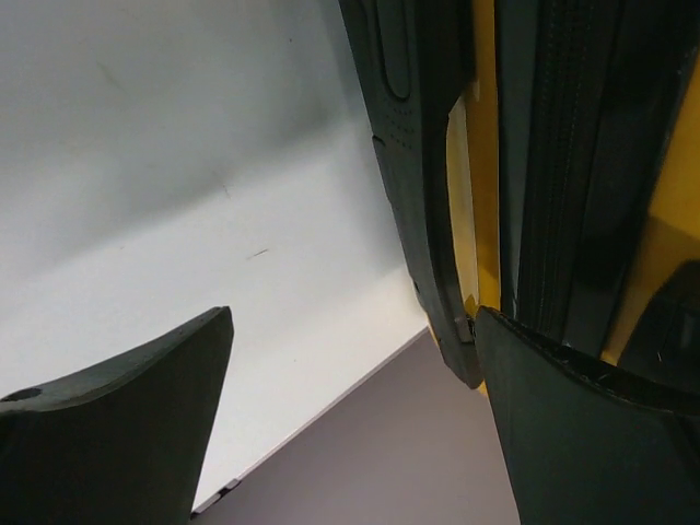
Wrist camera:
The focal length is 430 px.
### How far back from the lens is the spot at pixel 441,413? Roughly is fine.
roughly 38 cm

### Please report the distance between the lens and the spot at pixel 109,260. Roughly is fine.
roughly 20 cm

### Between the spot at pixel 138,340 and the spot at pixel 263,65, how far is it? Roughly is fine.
roughly 15 cm

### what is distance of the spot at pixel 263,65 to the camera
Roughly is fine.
roughly 18 cm

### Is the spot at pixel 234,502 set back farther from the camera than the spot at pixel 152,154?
yes

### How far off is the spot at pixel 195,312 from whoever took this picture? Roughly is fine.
roughly 24 cm

